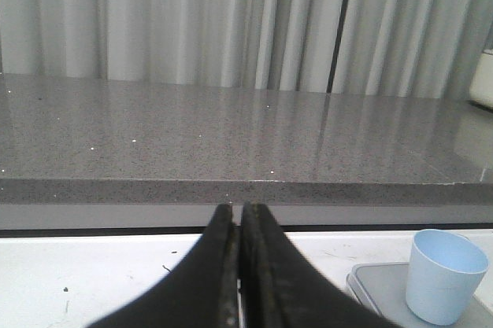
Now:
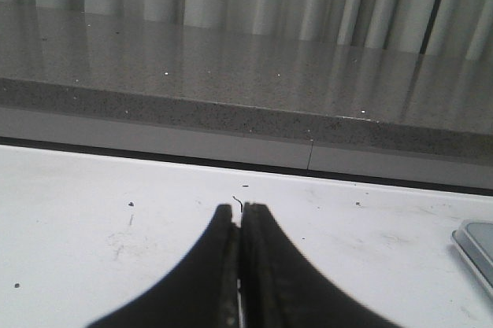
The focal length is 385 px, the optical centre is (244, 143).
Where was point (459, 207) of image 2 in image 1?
[356, 246]
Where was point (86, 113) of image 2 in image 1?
[14, 201]
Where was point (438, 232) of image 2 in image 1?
[338, 274]
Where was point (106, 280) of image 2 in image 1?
out of view
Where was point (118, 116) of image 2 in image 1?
[47, 200]
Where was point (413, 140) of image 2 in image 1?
[314, 193]
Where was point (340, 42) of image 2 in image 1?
[258, 87]
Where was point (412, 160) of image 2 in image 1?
[316, 209]
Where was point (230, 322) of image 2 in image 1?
on the gripper
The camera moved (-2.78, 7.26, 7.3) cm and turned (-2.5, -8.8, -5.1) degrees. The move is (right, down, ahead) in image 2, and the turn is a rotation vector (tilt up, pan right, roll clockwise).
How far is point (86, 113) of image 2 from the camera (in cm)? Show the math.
Same point in image 1: (14, 201)
Lens distortion: small
Corrected for the turn = (14, 201) rotated by (2.5, 8.8, 5.1) degrees = (86, 164)
Shift in y = 164 - 113 = 51 px
Pixels from centre = 164 - 143 = 21 px
Depth = (focal length × move down - pixels from centre × move ahead) / shift = (385 × 7.26 - 21 × 7.3) / 51 = (2795.1 - 153.3) / 51 = 2641.8 / 51 = 51.8 cm
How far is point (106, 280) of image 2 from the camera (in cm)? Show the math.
Same point in image 1: out of view, so can't triangulate
Depth by eye ≈ 33.6 cm
